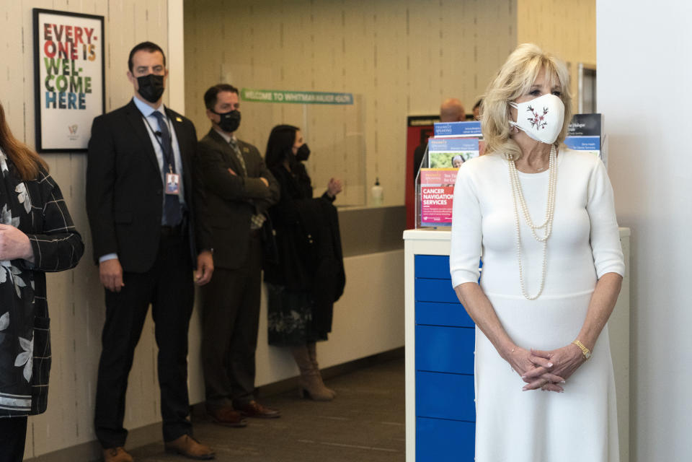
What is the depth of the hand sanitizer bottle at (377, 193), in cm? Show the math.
Endpoints: (376, 177), (378, 206)
True size ≈ 24.8 cm
Apparent size = √((378 - 376)² + (206 - 177)²) = 29 px
Focal length ≈ 880 px
Depth = focal length × true size / apparent size = 880 × 24.8 / 29 = 752.6 cm
